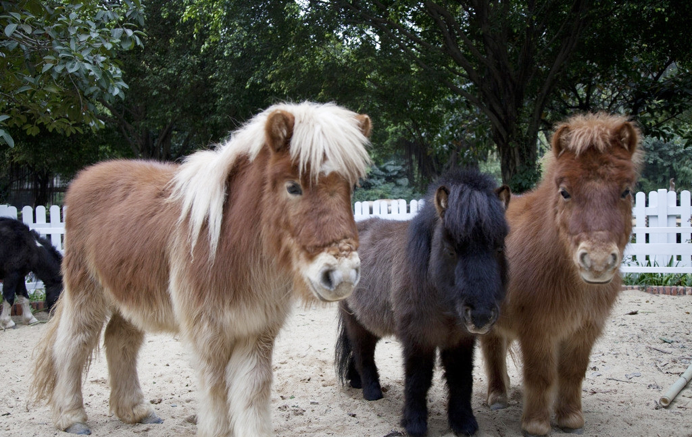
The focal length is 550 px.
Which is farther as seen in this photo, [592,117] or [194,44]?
[194,44]

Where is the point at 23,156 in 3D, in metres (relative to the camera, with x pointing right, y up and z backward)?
(-11.79, 2.27, -20.17)

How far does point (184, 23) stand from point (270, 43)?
580cm

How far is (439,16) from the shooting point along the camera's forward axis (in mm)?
11016

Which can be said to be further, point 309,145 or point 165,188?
point 165,188

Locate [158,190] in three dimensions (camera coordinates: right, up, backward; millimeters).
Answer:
(-1367, 202, -4023)

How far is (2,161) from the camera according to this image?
21938mm

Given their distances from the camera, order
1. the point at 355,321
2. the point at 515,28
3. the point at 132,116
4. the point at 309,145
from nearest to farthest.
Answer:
the point at 309,145 → the point at 355,321 → the point at 515,28 → the point at 132,116

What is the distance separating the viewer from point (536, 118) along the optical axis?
11484mm

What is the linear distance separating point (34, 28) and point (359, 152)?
9.14ft

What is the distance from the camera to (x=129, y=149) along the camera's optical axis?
2198 cm

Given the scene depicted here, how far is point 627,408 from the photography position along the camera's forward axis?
479 centimetres

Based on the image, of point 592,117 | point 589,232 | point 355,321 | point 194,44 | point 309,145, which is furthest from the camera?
point 194,44

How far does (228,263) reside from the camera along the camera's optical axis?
3.26 metres

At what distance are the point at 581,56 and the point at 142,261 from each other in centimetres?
1079

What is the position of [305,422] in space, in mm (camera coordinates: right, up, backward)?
(-338, -1715, -4637)

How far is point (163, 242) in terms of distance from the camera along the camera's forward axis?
3.64m

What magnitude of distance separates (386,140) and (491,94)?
36.9 feet

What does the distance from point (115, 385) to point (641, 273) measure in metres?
9.50

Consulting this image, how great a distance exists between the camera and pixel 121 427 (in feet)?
14.9

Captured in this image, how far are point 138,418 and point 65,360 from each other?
766 millimetres

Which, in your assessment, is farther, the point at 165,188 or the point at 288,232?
the point at 165,188

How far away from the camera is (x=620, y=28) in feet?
34.6
